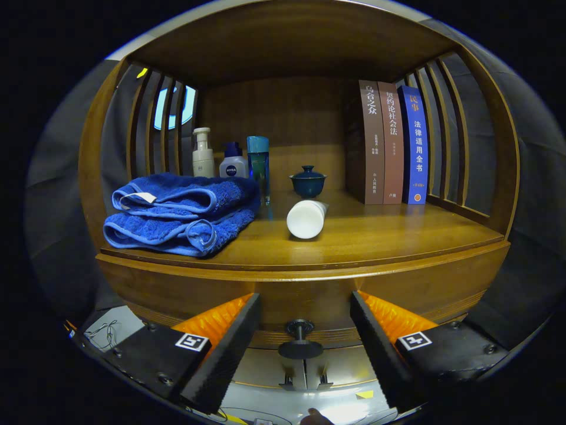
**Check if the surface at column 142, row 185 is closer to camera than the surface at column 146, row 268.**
no

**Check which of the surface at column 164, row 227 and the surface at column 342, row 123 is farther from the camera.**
surface at column 342, row 123

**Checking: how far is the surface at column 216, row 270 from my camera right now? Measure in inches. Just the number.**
5.7

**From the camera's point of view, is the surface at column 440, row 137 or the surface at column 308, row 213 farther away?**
surface at column 440, row 137

